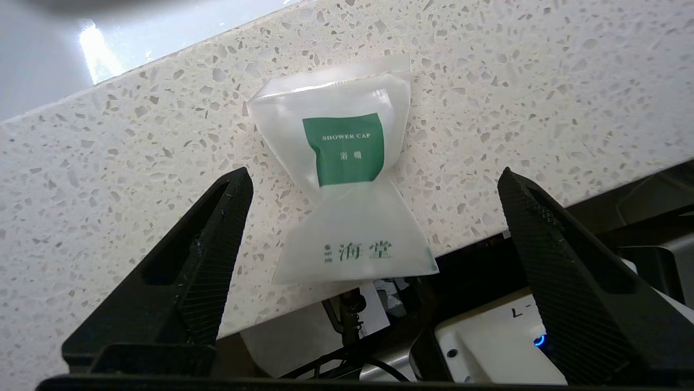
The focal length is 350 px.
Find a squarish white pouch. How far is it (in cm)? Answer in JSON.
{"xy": [347, 179], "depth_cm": 12.2}
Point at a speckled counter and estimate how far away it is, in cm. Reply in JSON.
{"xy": [109, 190], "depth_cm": 15.7}
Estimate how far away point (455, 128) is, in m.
0.16
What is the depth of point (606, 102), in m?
0.16
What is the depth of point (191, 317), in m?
0.08
